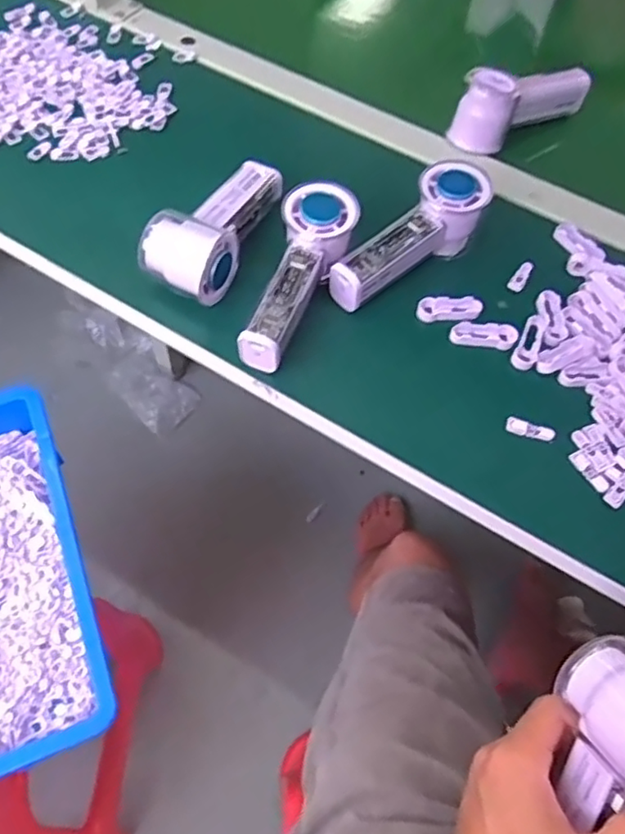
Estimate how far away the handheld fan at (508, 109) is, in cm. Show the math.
Edges: (446, 137), (590, 77)
Real size ≈ 15.4 cm
Apparent size = sqrt((590 - 446)^2 + (137 - 77)^2) = 156 px
Focal length ≈ 630 px
Depth = focal length * real size / apparent size = 630 * 15.4 / 156 = 62.2 cm
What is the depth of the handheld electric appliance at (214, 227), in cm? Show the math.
Edges: (250, 160), (176, 291)
Real size ≈ 12.5 cm
Apparent size = sqrt((250 - 176)^2 + (291 - 160)^2) = 150 px
Depth = focal length * real size / apparent size = 630 * 12.5 / 150 = 52.5 cm
